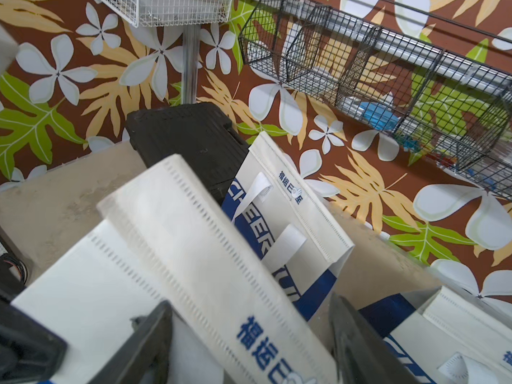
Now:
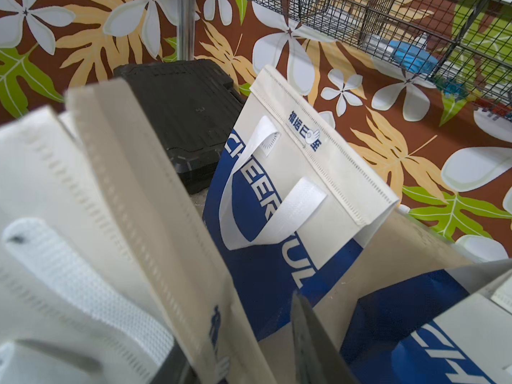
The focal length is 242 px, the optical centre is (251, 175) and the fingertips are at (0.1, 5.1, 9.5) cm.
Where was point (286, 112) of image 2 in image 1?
[277, 171]
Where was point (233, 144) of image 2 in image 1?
[235, 190]
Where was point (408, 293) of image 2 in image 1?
[379, 311]
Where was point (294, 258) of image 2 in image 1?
[284, 286]
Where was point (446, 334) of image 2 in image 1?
[399, 344]
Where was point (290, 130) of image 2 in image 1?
[280, 185]
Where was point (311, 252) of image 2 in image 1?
[296, 281]
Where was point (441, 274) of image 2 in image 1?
[398, 297]
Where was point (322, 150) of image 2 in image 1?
[303, 204]
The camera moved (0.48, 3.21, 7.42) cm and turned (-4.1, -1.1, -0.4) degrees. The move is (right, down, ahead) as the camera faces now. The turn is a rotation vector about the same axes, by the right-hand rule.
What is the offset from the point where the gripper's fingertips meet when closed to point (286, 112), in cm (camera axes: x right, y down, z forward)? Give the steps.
Same point in image 1: (277, 171)
Lens distortion: small, but non-square pixels can throw off triangulation
Depth ≈ 24.7 cm
Right of the camera ≈ 3.6 cm
Down from the camera ≈ -6.0 cm
Offset = (right, down, depth) - fingertips = (3.6, -6.0, 24.7) - (0.1, 5.1, 9.5) = (3.5, -11.1, 15.2) cm
If I closed now, would that point be between the fingertips? no
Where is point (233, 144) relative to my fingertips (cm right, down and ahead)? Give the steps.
Same point in image 1: (235, 190)
Lens distortion: small, but non-square pixels can throw off triangulation
Depth ≈ 31.9 cm
Right of the camera ≈ -2.4 cm
Down from the camera ≈ -3.7 cm
Offset = (right, down, depth) - fingertips = (-2.4, -3.7, 31.9) - (0.1, 5.1, 9.5) = (-2.5, -8.8, 22.4) cm
If I closed now, would that point be between the fingertips? no
